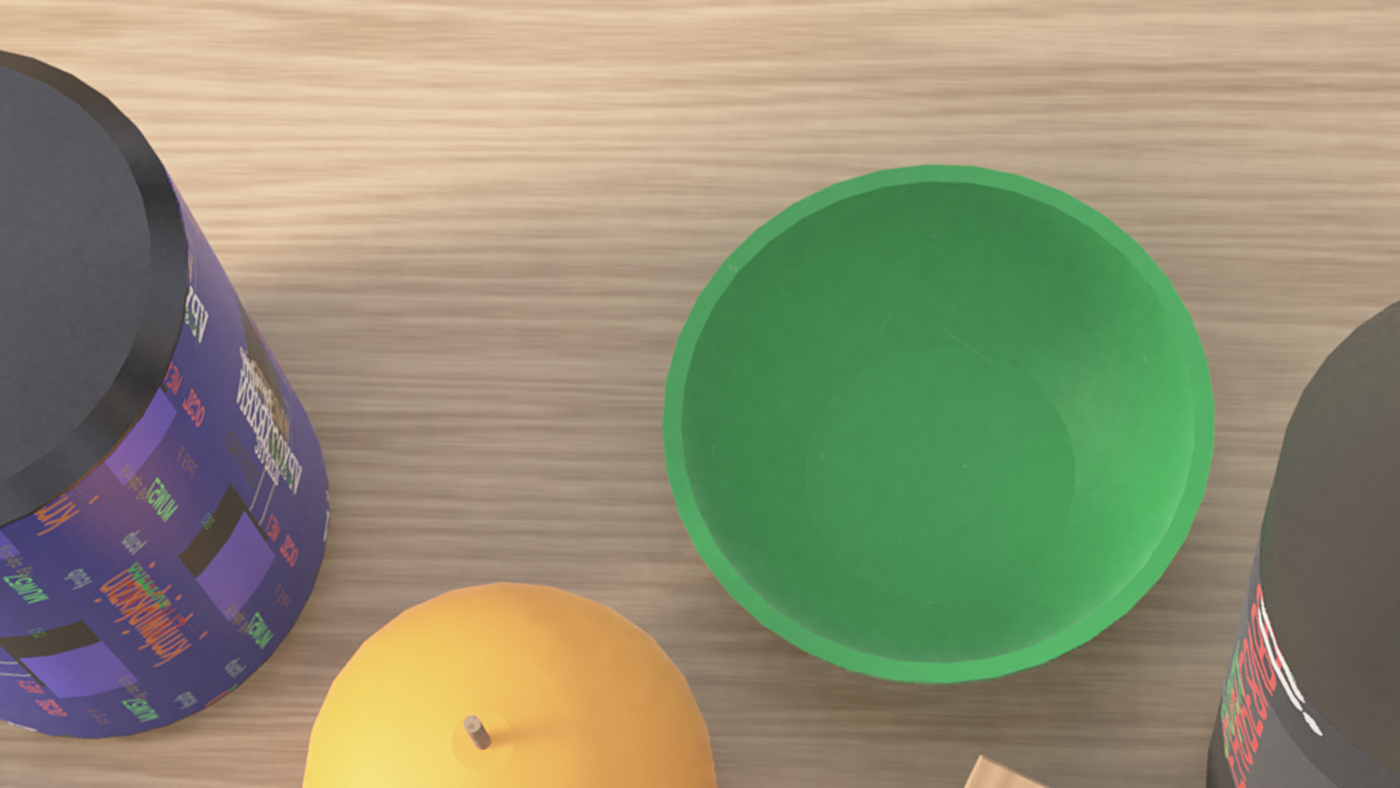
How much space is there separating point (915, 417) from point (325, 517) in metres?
0.098

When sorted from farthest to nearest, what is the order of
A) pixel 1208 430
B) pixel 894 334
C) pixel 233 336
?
pixel 894 334
pixel 1208 430
pixel 233 336

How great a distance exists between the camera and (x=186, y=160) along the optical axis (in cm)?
57.1

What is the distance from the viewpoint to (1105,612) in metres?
0.497

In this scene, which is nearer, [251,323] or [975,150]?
[251,323]

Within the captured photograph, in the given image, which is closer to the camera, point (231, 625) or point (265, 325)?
point (231, 625)

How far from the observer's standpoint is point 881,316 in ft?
1.777

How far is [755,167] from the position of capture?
0.561 m

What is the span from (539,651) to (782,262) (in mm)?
86

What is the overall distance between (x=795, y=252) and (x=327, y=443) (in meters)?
0.086

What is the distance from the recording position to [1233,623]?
0.526m

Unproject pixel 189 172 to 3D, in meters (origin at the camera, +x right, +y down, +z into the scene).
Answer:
(-0.088, -0.038, 0.570)

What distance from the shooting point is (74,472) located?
0.437m

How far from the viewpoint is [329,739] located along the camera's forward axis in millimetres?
483

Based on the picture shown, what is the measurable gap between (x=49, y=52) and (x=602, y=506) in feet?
0.433

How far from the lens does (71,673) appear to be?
0.496 metres

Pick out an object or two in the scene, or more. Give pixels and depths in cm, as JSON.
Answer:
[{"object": "bowl", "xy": [938, 424], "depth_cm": 53.8}]

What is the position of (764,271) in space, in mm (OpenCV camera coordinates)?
(10, -20, 527)
